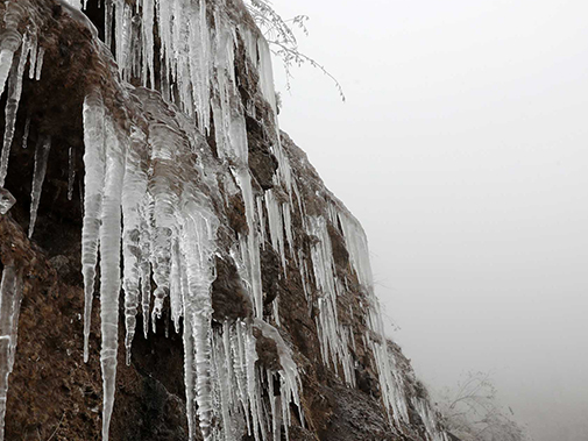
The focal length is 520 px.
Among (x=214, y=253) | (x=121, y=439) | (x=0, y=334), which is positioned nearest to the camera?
(x=0, y=334)

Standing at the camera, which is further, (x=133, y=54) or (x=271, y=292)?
(x=271, y=292)

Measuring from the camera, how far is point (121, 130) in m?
2.25

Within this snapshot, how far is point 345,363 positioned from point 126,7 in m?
4.54

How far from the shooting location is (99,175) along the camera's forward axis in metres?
2.02

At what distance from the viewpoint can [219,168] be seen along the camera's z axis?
3.65 m

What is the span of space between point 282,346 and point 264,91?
3.31m

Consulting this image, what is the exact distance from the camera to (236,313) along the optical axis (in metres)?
3.03

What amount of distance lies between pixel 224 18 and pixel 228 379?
3576 mm

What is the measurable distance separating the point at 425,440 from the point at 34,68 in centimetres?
757

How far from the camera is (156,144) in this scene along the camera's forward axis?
238cm

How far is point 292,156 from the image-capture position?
24.1ft

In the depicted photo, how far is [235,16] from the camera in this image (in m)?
5.51

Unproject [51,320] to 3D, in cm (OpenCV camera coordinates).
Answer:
(-95, 39, 196)

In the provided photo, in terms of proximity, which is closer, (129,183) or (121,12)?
(129,183)

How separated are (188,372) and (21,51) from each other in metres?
1.49

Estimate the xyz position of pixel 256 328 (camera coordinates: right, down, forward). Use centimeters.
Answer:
(-26, 75, 357)

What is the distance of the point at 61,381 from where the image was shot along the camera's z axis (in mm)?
1916

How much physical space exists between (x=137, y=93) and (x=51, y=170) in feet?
2.01

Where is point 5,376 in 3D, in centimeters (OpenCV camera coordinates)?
(-88, 47, 150)

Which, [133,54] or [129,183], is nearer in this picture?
[129,183]

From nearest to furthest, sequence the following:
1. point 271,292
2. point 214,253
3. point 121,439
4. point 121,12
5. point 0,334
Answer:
point 0,334, point 121,439, point 214,253, point 121,12, point 271,292

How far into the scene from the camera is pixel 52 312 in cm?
198
